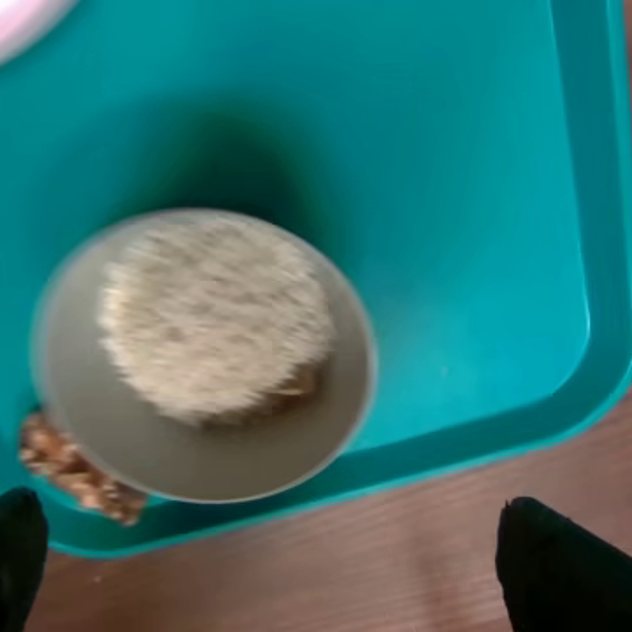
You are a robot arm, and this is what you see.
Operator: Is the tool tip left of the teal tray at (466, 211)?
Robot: Yes.
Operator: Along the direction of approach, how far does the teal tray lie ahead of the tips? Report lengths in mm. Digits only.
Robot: 151
